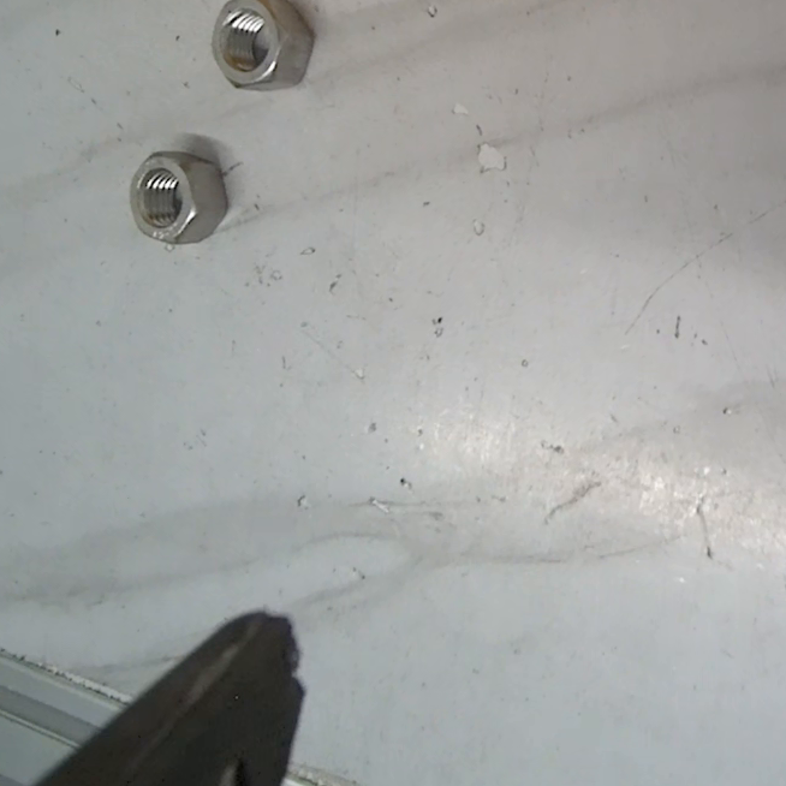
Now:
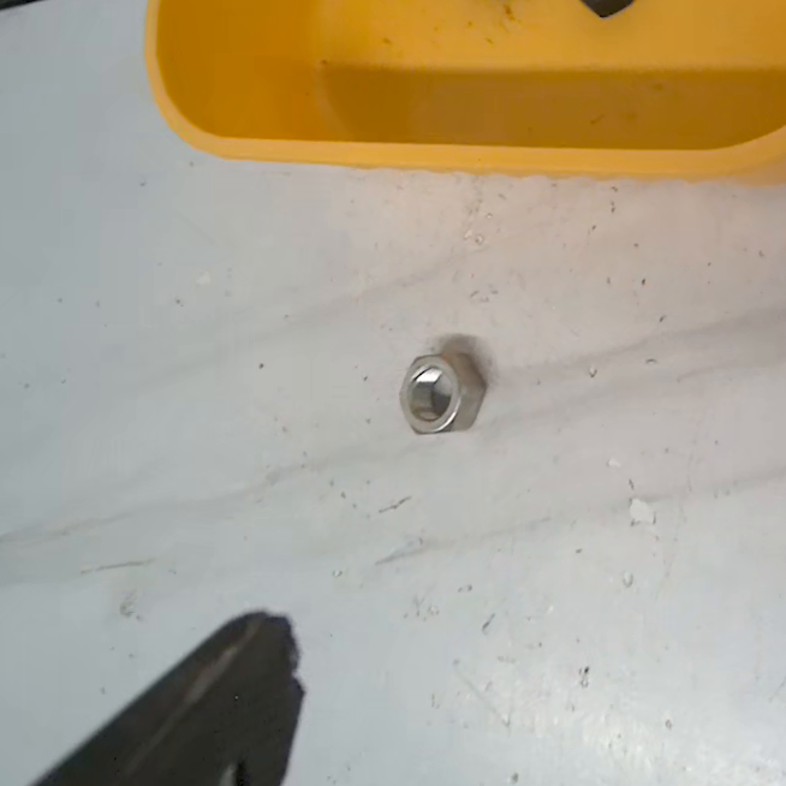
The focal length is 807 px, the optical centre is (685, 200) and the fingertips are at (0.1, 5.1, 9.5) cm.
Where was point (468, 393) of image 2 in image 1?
[292, 41]
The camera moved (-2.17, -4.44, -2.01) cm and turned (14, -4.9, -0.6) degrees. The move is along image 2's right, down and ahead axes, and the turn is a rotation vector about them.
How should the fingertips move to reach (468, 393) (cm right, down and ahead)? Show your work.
In image 1: (292, 41)
Lens distortion: small, but non-square pixels can throw off triangulation
Depth by eye: about 26.0 cm
Right of the camera: about -7.0 cm
Down from the camera: about 5.8 cm
Offset = (right, down, depth) - fingertips = (-7.0, 5.8, 26.0) - (0.1, 5.1, 9.5) = (-7.1, 0.7, 16.5) cm
Between the fingers? no
